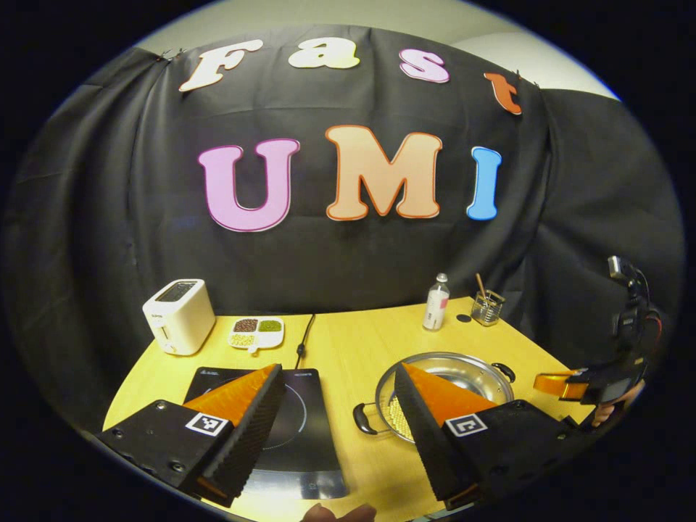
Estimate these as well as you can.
From where the picture was taken, point [223, 193] is about 581 mm away.
In this image, the depth of point [532, 322] is roughly 812 mm.
The photo places point [183, 130] at a depth of 480 mm.
The distance of point [478, 328] from point [531, 193] is about 638 mm.
In this image, point [531, 193] is behind point [429, 143] by roughly 99 mm.
